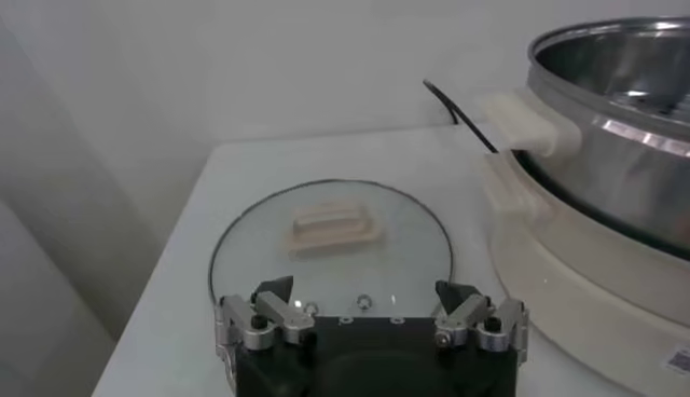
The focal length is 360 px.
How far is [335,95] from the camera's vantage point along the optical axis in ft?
2.008

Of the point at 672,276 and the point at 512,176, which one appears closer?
the point at 672,276

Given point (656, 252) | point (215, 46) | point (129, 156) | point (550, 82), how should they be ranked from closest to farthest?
point (656, 252) → point (550, 82) → point (215, 46) → point (129, 156)

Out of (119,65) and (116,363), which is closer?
(116,363)

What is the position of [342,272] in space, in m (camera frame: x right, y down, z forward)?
(-0.005, 0.079, 0.390)

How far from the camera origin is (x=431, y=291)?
36.5 centimetres

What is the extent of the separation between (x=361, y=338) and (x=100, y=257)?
2.734ft

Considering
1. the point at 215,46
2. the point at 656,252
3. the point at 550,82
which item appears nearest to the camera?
the point at 656,252

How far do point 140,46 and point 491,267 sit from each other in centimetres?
59.0

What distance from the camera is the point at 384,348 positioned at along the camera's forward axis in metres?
0.138

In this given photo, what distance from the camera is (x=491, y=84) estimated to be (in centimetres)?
62.7

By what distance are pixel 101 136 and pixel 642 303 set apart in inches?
29.84

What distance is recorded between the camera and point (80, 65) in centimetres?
55.0

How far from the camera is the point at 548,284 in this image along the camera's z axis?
29.6cm

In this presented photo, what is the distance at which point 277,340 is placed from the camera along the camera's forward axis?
145mm

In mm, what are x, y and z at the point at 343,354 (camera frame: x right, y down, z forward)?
(-1, 59, 135)

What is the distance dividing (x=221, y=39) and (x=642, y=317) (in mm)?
599

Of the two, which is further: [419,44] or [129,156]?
[129,156]

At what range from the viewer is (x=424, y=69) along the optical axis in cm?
59.9

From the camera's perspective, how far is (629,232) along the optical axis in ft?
0.725

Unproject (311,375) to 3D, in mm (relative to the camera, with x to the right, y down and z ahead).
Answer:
(-13, 61, 123)

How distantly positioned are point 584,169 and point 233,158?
50.9 cm

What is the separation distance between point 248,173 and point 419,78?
12.96 inches
